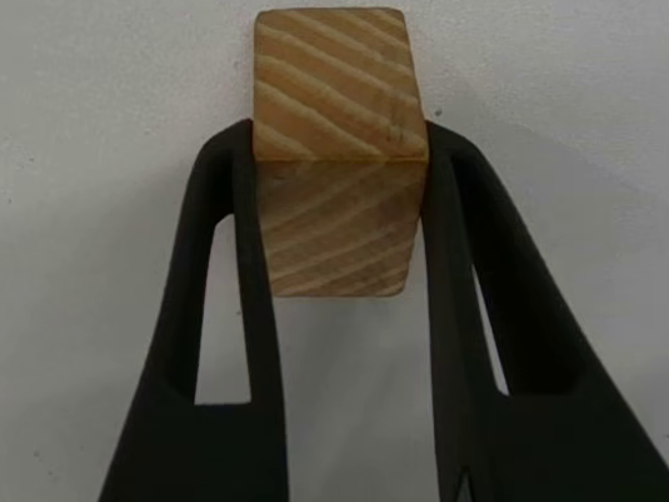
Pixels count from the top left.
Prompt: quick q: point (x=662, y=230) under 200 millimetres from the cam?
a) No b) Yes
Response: b)

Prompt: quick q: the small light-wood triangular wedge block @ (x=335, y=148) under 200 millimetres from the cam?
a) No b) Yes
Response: b)

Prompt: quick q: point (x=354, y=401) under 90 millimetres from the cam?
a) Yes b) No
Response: b)

